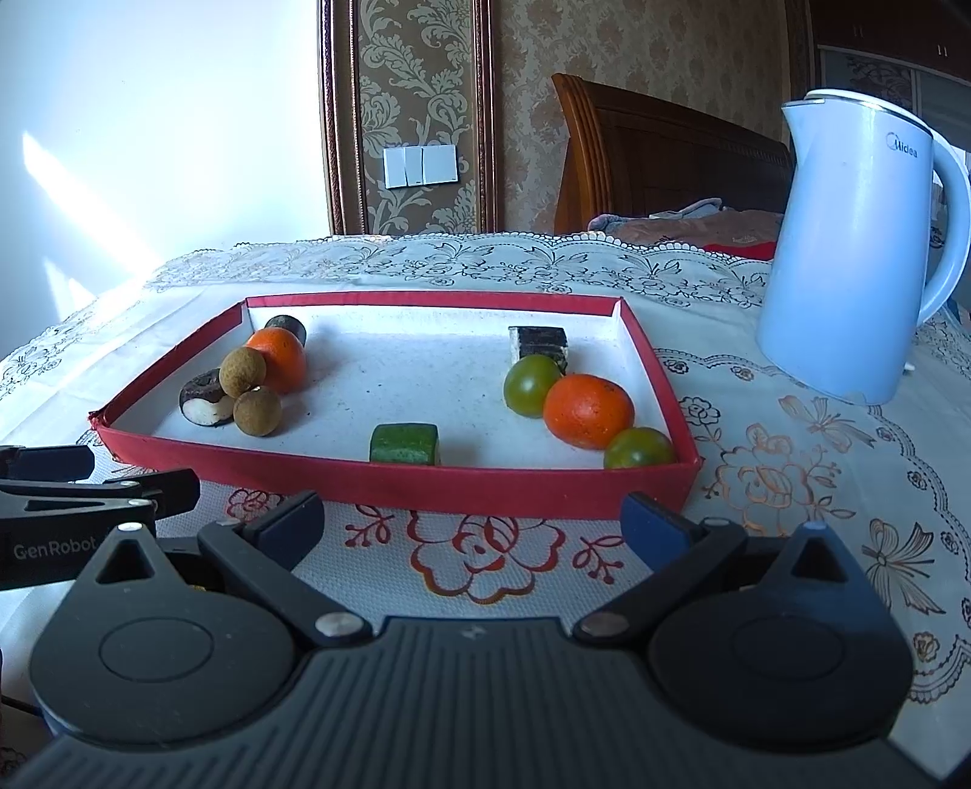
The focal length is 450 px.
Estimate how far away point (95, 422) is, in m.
0.194
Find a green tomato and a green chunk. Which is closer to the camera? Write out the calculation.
Green tomato: pixel (527, 385), depth ≈ 24.0 cm
Green chunk: pixel (409, 442), depth ≈ 18.8 cm
Comparison: 18.8 < 24.0
Closer: green chunk
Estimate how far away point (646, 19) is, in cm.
107.7
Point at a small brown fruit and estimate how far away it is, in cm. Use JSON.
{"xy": [244, 365], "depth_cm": 24.2}
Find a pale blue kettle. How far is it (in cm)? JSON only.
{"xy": [844, 305], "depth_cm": 24.1}
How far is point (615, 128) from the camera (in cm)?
109.0
